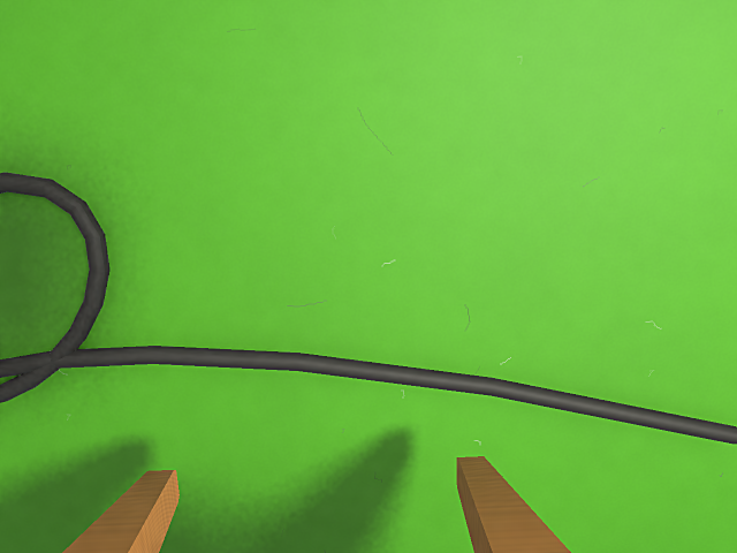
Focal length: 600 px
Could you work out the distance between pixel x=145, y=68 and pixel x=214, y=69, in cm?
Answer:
About 1.8 cm, straight-line.
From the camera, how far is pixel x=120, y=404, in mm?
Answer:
Roughly 178 mm.
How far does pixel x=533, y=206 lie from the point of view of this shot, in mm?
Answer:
Estimated at 163 mm.
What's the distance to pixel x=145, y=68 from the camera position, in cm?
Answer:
It's roughly 15.4 cm from the lens.
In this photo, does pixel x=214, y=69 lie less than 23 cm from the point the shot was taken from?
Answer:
yes
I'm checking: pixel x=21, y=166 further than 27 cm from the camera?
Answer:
no
